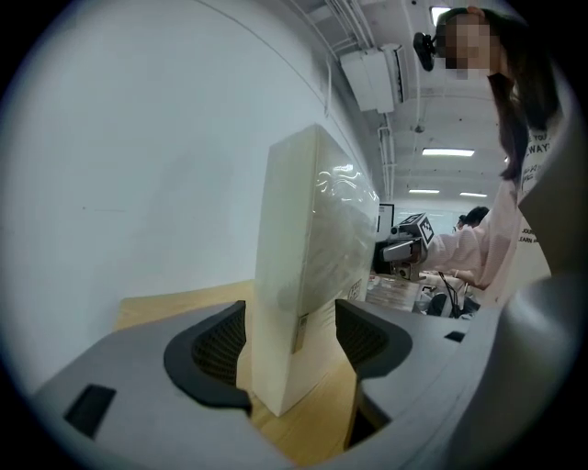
- Measured from the camera, is the point at column 378, row 151 farther than the point at column 234, row 143? Reply YES or NO.
- YES
- Could you estimate how far the point at column 386, row 186 is from the camera?
- 4.45 m
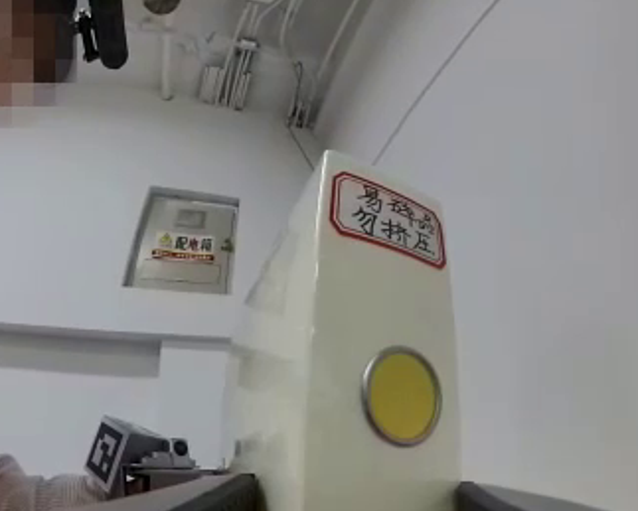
- Measured from the camera, is the point at column 145, row 466 farther than the point at column 512, row 233? Reply YES or NO.
- NO
- Could you estimate how far the point at column 271, row 202 is from the camera?
- 1.64 m
